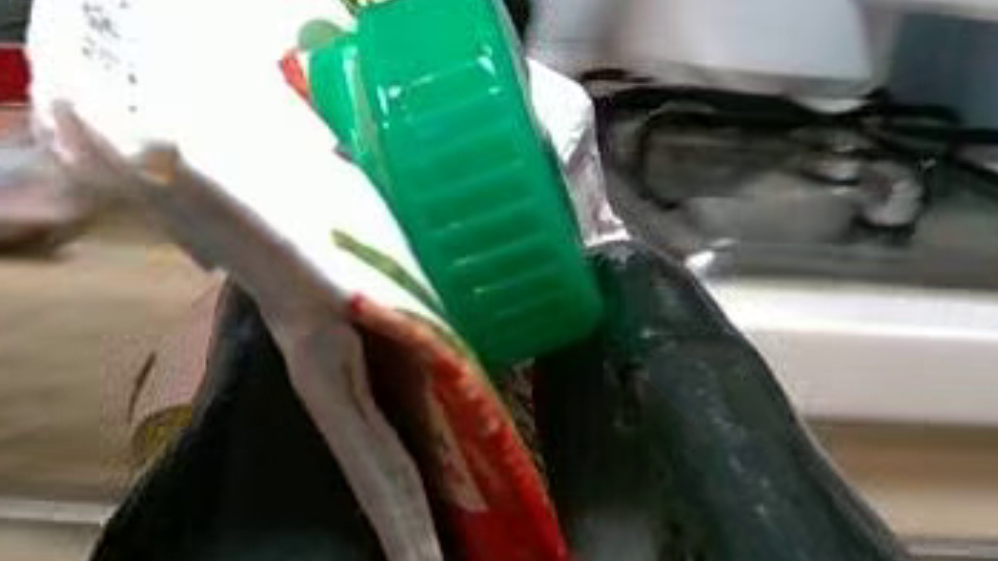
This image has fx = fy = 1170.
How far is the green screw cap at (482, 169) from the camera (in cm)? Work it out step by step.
Real size ≈ 1.1 cm
Opposite edges: (389, 206), (548, 143)
Apparent size = √((548 - 389)² + (206 - 143)²) = 171 px
Depth = focal length · real size / apparent size = 1170 · 1.1 / 171 = 7.5 cm
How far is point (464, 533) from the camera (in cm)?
6.7
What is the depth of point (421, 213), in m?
0.07
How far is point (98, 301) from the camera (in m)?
0.42
